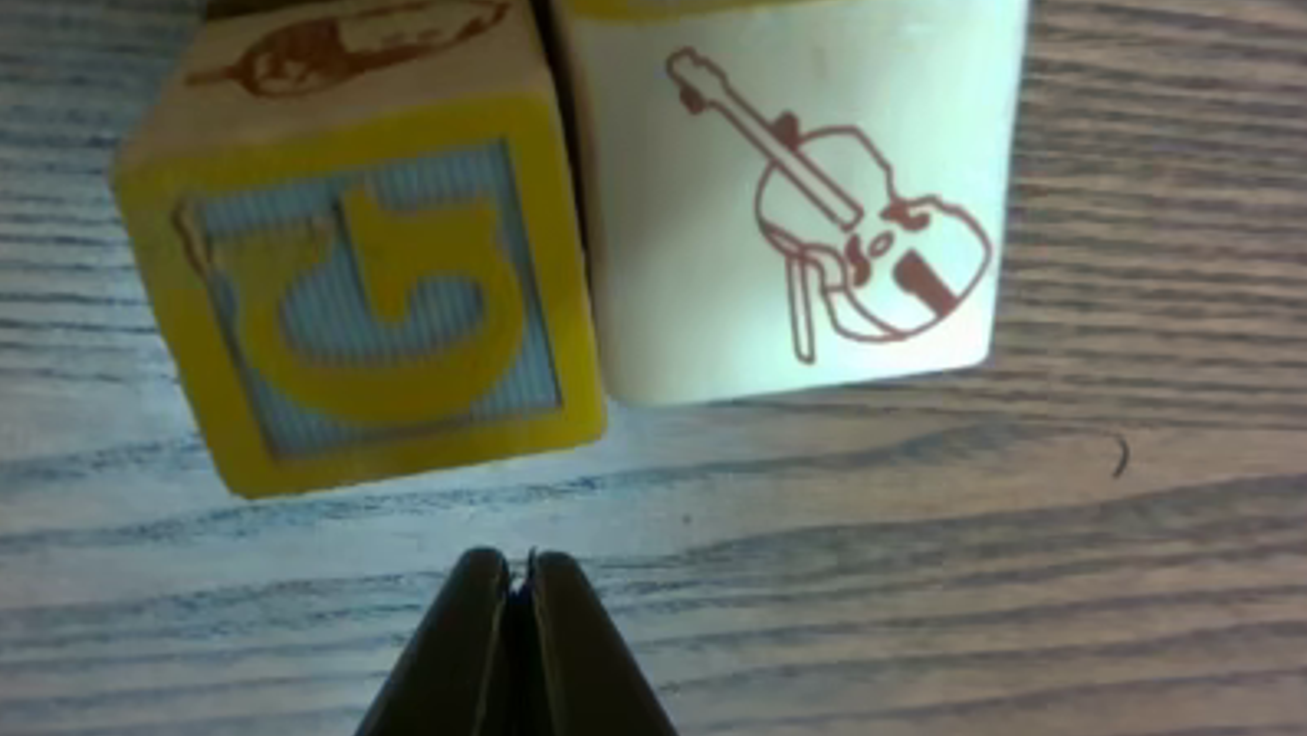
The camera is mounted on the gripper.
<question>will need to grip the yellow-faced block at x=343, y=188, how wide is it
Reply in plain English.</question>
<answer>I'd put it at 0.029 metres.</answer>
